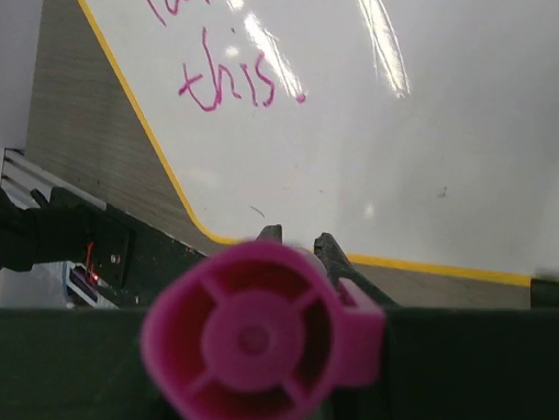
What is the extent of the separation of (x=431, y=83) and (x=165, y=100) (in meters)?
0.18

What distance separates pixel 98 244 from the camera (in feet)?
1.65

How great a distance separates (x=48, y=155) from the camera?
611 mm

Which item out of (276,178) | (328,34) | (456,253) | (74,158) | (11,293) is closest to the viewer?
(328,34)

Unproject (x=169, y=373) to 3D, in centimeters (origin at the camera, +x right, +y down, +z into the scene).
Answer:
(-1.0, 1.4, 3.9)

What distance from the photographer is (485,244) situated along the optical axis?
199 mm

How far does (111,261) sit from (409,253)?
35.8 centimetres

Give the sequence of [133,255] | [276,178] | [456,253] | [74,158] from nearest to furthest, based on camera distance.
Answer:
[456,253], [276,178], [133,255], [74,158]

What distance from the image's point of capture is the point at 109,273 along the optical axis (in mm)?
486

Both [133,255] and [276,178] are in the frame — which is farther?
[133,255]

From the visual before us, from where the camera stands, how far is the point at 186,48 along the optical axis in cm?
24.3

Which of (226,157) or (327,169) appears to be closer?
(327,169)

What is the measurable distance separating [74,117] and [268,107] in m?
0.42

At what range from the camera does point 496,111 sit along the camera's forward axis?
0.528 feet

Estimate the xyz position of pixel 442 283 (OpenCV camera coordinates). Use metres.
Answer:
(0.096, 0.043, 0.251)

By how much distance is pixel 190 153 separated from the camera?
300 mm

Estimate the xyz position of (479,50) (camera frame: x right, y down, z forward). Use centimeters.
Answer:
(7.4, -5.9, 15.2)

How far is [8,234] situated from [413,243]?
387 mm

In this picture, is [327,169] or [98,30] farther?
[98,30]

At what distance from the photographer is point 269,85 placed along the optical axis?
0.22 meters

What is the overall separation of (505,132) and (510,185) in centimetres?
2.4

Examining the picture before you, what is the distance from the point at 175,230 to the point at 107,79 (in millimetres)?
214

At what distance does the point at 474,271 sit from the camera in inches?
8.33
